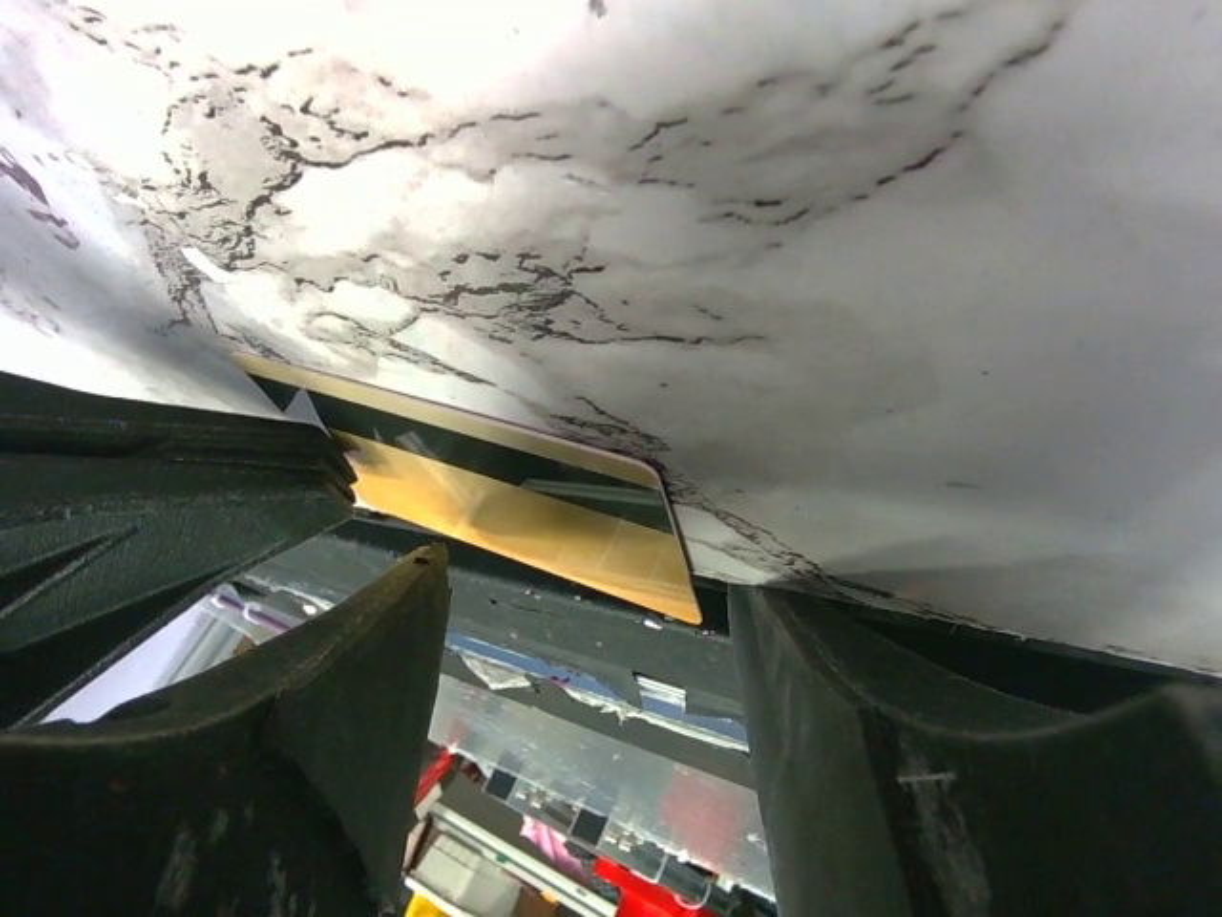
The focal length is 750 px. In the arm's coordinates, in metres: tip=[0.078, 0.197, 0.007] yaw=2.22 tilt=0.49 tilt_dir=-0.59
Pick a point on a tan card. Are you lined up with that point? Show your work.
Tan card: pixel (514, 507)
Going straight down, the gripper lands at: (587, 561)
Gap right in the image ≈ -0.013 m
Gap up in the image ≈ 0.016 m
Image right, in the arm's axes = (cos(yaw), sin(yaw)) = (cos(2.22), sin(2.22)) = (-0.605, 0.797)
Image up, in the arm's axes = (-sin(yaw), cos(yaw)) = (-0.797, -0.605)
Move = gap right * image right + gap up * image up = -0.013 * (-0.605, 0.797) + 0.016 * (-0.797, -0.605) = (-0.005, -0.020) m
Goal = tip + move = (0.078, 0.197) + (-0.005, -0.020) = (0.073, 0.177) m
Length of the move = sqrt((-0.005)^2 + (-0.020)^2) = 0.021 m
Lined up (within 0.02 m)? 0.021 >= 0.02, so no
